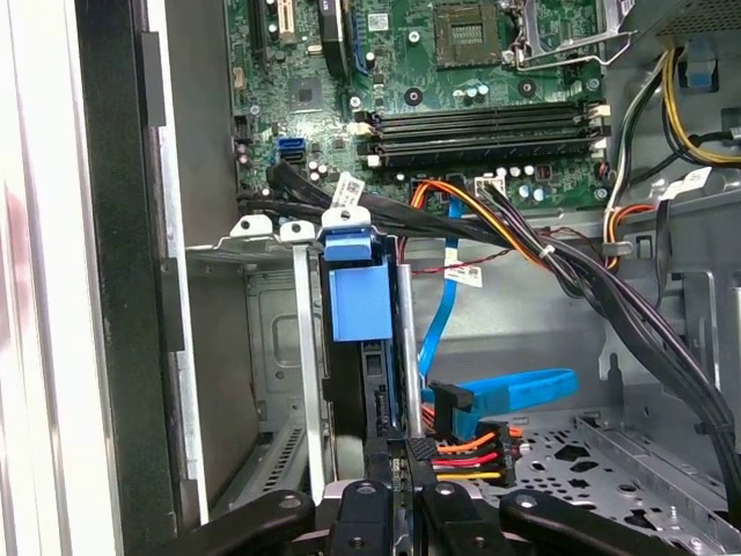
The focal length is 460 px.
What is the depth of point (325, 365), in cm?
17.1
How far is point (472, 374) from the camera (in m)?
0.32
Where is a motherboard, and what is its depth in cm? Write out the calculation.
Location: (395, 93)
Opposite edges: (233, 104), (603, 104)
Span in pixels = 603 − 233 = 370 px
Real span ≈ 23.8 cm
Distance from the camera = focal length × real span ÷ span in pixels = 460 × 23.8 ÷ 370 = 29.6 cm
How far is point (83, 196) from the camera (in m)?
0.32
